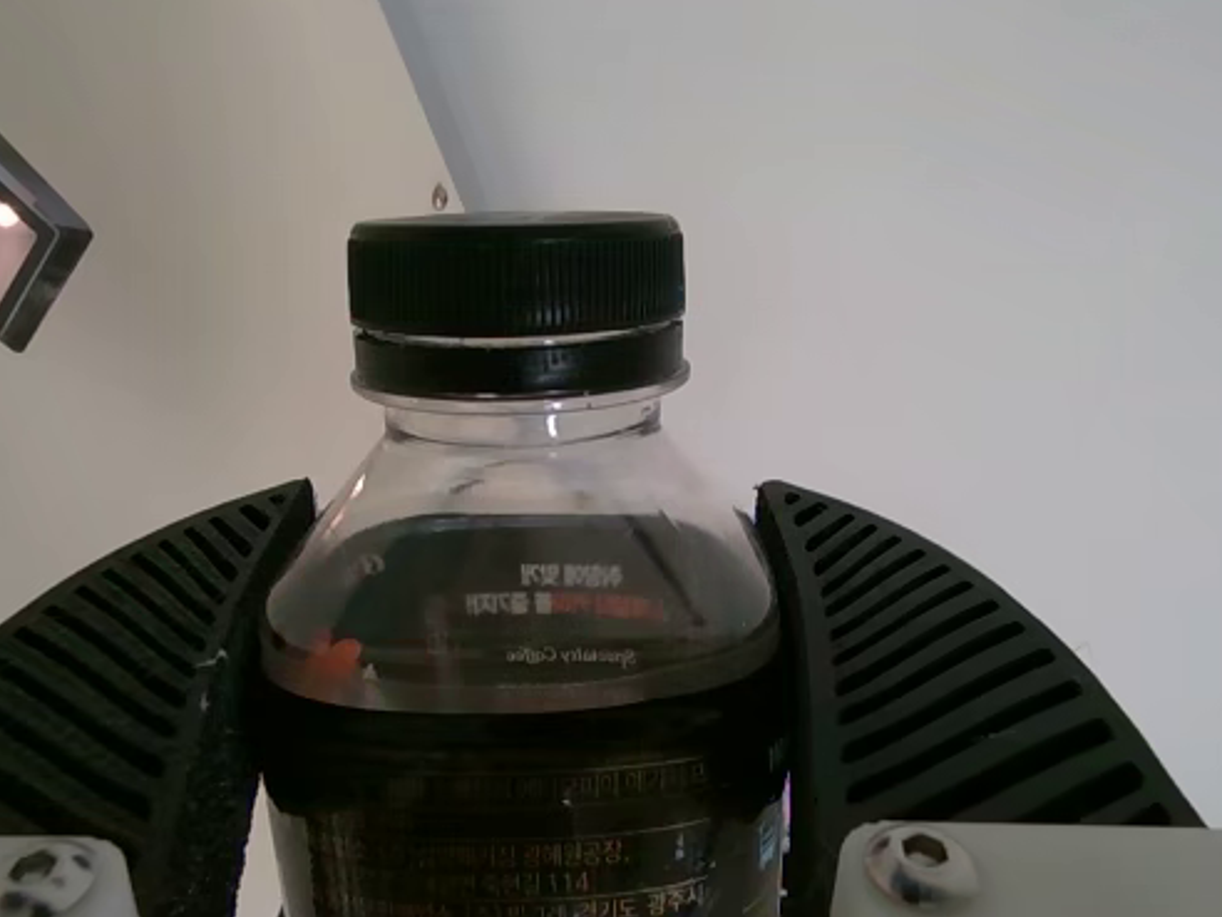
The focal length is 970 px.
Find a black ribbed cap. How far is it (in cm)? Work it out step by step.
Position in the image: (438, 277)
Edges: (514, 213), (518, 392)
Size in the image = √((518 − 514)² + (392 − 213)²) = 179 px
Actual size ≈ 1.8 cm
Depth = focal length × actual size / size in the image = 970 × 1.8 / 179 = 9.8 cm
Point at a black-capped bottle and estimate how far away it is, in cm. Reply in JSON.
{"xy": [520, 724], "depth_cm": 8.9}
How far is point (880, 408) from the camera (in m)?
0.675
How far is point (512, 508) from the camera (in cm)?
10.0
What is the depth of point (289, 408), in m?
0.490
